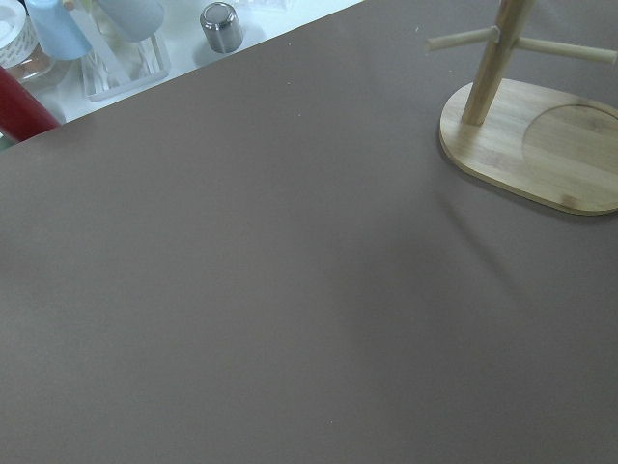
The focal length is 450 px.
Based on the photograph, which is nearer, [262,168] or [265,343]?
[265,343]

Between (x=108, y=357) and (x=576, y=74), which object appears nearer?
(x=108, y=357)

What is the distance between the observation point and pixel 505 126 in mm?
489

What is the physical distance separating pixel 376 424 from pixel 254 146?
1.060ft

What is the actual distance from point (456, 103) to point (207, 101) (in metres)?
0.296

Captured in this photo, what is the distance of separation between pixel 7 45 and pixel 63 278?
40.9 centimetres

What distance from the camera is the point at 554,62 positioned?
0.523m

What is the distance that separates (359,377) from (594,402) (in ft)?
0.667

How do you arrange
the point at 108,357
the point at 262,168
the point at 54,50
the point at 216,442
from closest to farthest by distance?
the point at 216,442
the point at 108,357
the point at 262,168
the point at 54,50

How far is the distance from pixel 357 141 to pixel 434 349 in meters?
0.240

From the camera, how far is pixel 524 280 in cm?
43.3

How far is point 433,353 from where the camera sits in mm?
417

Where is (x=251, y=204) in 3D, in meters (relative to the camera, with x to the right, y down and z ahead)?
(-0.064, -0.033, 0.496)

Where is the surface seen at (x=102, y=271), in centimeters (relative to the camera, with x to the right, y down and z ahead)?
(-22.3, 3.9, 48.4)

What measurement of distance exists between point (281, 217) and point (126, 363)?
0.214 metres

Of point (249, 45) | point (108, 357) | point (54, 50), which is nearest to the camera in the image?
point (108, 357)

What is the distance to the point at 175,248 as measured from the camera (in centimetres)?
48.5

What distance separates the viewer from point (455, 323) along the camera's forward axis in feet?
1.396

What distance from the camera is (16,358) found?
457mm

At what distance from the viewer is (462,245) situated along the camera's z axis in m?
0.454

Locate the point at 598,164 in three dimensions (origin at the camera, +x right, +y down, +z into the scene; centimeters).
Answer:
(29.9, -7.2, 46.3)

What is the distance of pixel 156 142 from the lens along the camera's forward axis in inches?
21.28
